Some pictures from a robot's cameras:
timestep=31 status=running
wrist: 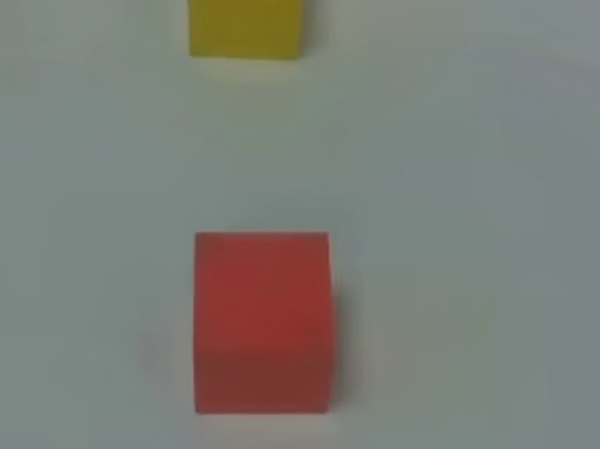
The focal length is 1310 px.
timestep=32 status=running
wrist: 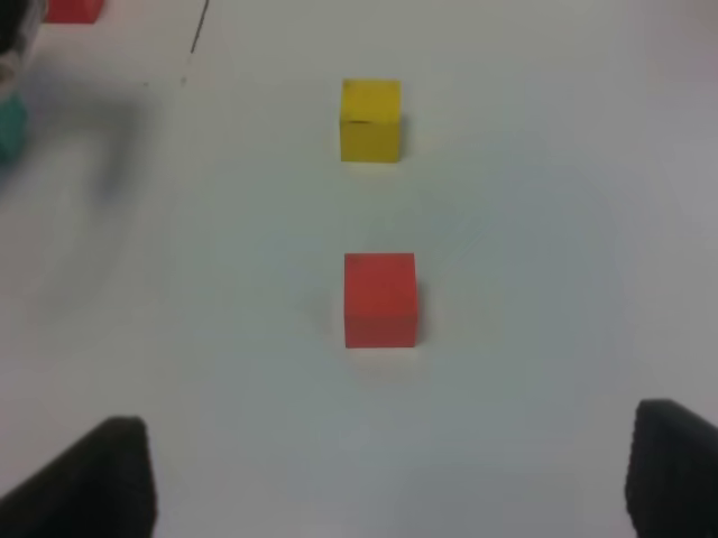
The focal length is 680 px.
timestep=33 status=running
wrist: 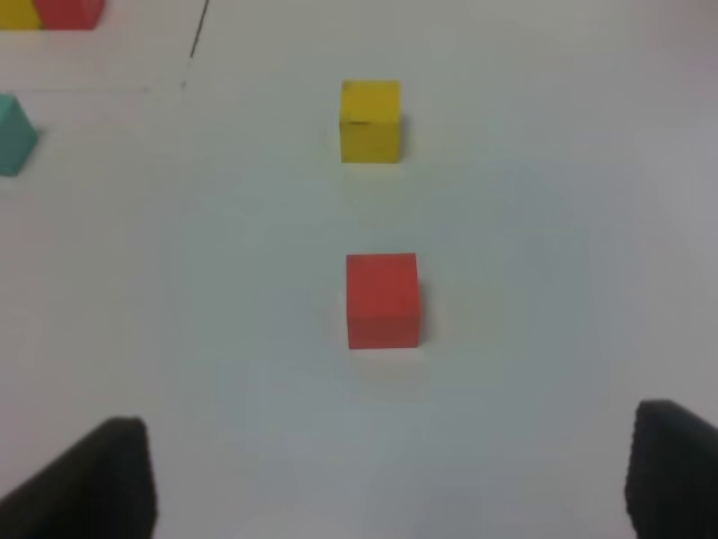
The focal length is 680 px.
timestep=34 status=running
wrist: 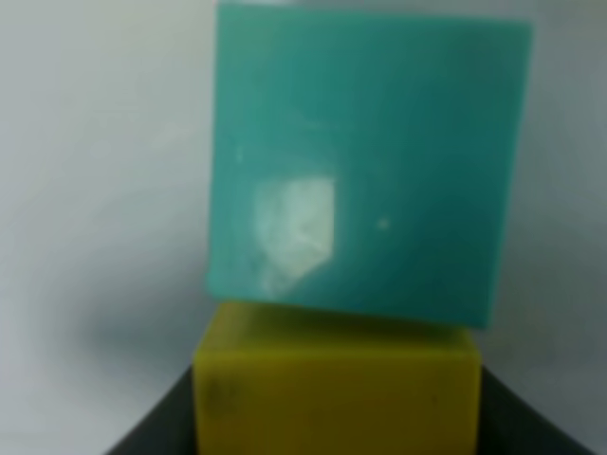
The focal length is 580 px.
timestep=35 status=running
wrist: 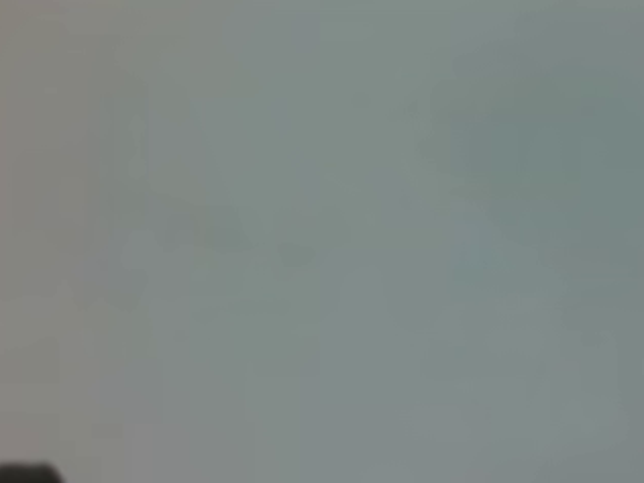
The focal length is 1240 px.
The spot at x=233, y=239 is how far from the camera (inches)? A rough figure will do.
Around 16 inches
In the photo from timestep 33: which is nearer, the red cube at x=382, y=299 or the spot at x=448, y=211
The red cube at x=382, y=299
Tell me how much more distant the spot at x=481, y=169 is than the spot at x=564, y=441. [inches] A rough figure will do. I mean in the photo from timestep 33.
Around 5 inches
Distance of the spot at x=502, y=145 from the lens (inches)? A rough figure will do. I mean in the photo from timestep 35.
Around 17 inches
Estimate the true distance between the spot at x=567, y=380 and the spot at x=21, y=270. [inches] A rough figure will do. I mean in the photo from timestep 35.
Around 7 inches
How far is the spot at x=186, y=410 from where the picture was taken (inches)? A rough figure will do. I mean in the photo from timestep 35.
Around 15 inches
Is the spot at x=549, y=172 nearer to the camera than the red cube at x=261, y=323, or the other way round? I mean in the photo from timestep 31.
The red cube at x=261, y=323
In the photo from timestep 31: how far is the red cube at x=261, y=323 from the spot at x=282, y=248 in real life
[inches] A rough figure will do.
Around 1 inch
